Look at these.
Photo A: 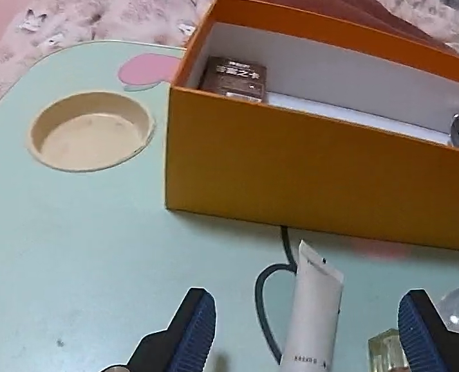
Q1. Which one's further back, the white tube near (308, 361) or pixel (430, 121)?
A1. Pixel (430, 121)

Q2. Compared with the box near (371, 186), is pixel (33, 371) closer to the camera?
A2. Yes

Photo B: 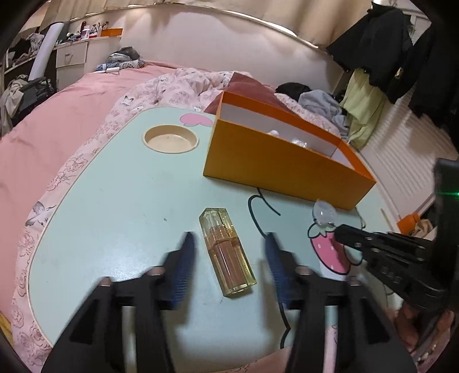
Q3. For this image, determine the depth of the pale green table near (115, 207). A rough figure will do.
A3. 13 cm

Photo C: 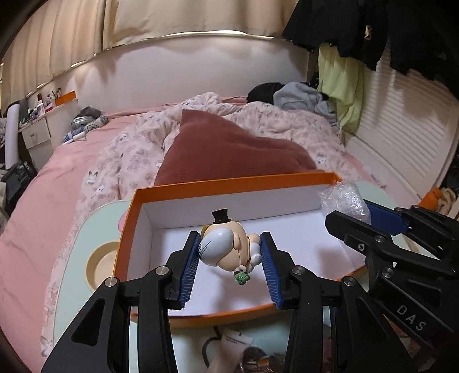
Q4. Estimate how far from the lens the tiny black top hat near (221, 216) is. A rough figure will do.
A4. 11 cm

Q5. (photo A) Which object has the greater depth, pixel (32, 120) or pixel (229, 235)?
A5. Pixel (32, 120)

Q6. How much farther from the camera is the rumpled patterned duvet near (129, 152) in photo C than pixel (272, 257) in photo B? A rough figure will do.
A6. 41 cm

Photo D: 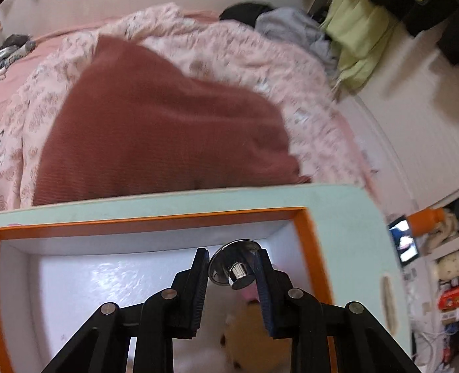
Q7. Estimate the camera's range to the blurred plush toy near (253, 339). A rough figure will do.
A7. 11 cm

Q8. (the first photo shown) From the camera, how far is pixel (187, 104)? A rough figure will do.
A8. 15 cm

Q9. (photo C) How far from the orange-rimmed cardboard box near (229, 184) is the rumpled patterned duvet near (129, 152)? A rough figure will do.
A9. 47 cm

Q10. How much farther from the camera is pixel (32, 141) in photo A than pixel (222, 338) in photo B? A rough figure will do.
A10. 12 cm

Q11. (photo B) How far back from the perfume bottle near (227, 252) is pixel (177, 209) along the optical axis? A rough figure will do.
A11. 3 cm

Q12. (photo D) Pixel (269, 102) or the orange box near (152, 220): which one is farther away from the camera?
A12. Pixel (269, 102)

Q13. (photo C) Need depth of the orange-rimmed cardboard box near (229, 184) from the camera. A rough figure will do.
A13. 18 cm

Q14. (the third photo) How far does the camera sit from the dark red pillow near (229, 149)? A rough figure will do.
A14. 29 cm

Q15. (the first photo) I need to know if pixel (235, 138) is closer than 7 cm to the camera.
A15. No

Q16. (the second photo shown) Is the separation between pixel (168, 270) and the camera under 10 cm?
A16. Yes

